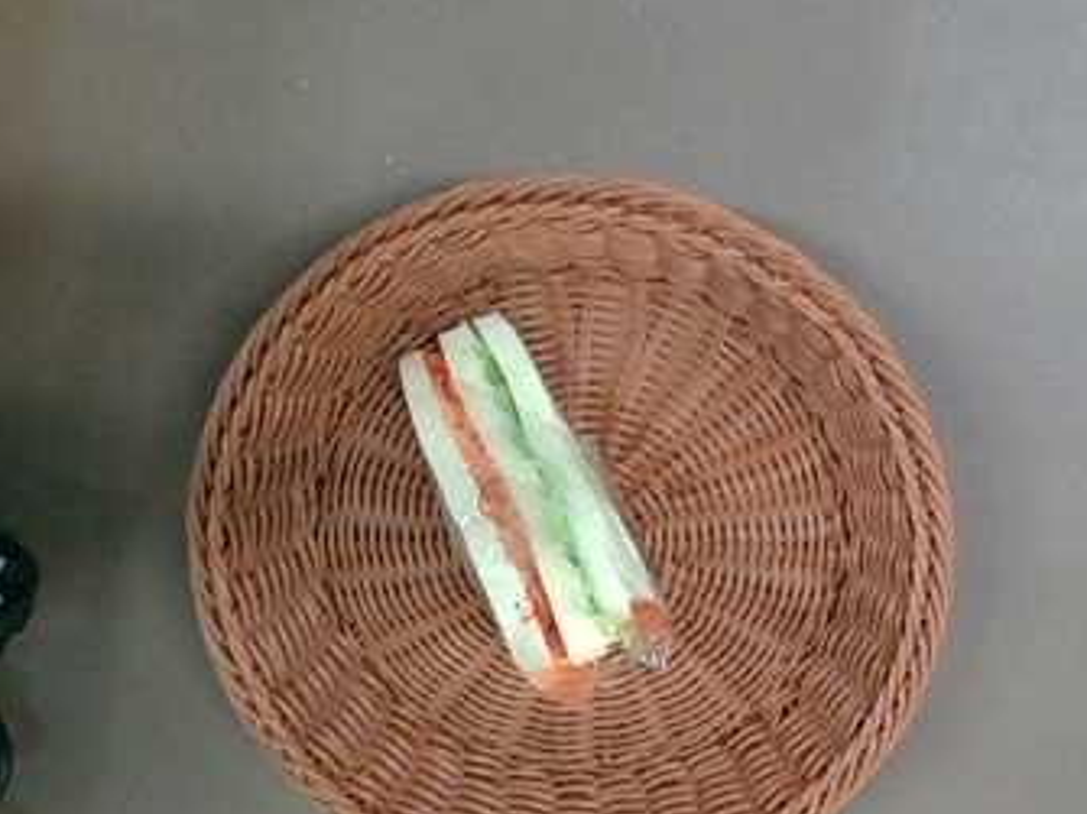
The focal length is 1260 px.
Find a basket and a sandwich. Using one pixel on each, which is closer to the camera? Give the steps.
Basket: at (773, 640), depth ≈ 53.5 cm
Sandwich: at (530, 504), depth ≈ 43.5 cm
Compare the depths: 43.5 < 53.5
Closer: sandwich
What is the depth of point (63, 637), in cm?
54.3
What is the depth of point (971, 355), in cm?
52.4
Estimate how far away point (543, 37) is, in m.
0.494
